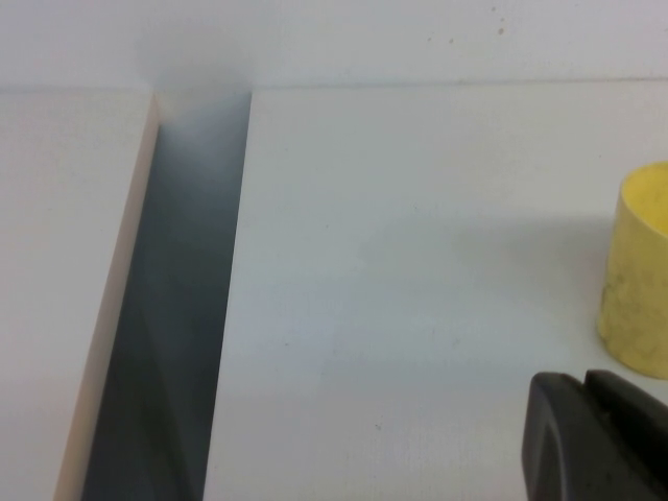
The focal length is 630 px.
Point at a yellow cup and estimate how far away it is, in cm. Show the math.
Location: (631, 323)
Endpoints: (632, 172), (632, 367)
Span in the image = 367 − 172 = 195 px
True span ≈ 9.9 cm
Distance from the camera = focal length × true span ÷ span in the image = 630 × 9.9 ÷ 195 = 32.0 cm
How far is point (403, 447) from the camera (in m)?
0.29
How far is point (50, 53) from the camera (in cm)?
55.6
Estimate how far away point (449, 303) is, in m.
0.36
